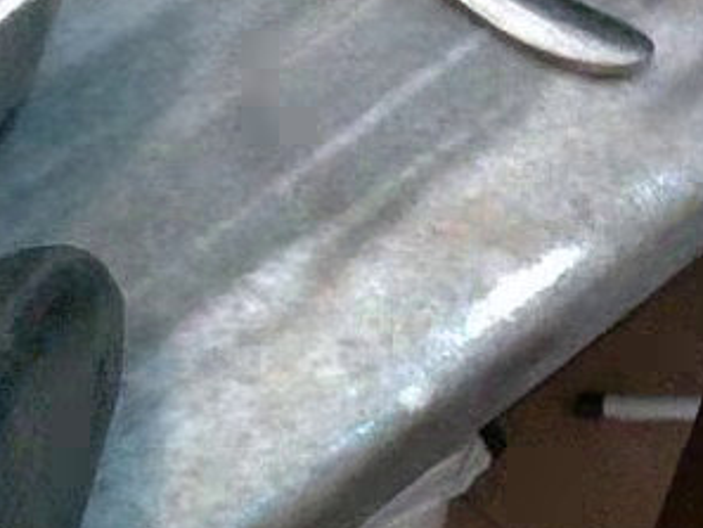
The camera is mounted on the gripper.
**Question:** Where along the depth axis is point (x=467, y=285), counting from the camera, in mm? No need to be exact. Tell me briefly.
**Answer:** The image puts point (x=467, y=285) at a depth of 113 millimeters.

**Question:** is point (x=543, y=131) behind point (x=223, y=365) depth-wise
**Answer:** Yes.

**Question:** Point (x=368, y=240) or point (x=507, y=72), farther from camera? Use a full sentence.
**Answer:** Of the pair point (x=368, y=240) and point (x=507, y=72), the one farther out is point (x=507, y=72).

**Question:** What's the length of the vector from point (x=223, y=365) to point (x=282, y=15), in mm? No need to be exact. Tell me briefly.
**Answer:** From point (x=223, y=365) to point (x=282, y=15) it is 73 millimeters.

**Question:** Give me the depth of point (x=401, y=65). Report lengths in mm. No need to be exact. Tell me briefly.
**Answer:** The camera sees point (x=401, y=65) at a depth of 146 millimeters.

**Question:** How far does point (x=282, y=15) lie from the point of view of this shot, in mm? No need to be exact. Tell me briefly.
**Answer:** Along the camera's viewing axis, point (x=282, y=15) is 157 millimeters out.

